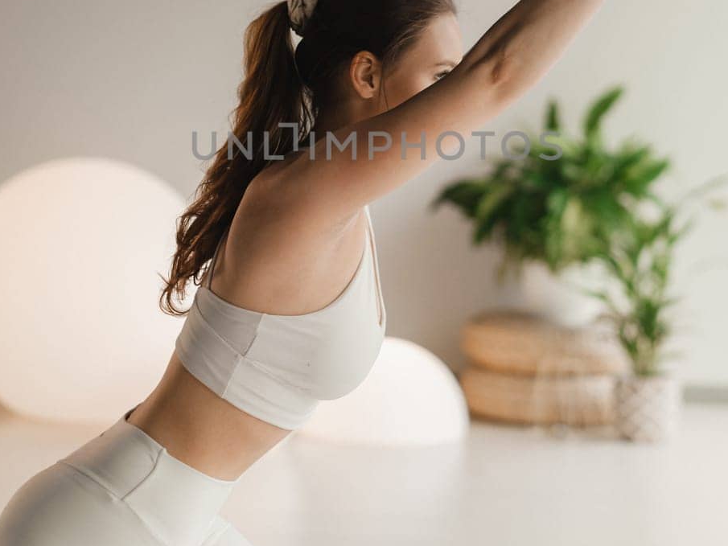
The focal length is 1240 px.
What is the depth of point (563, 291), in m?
4.11
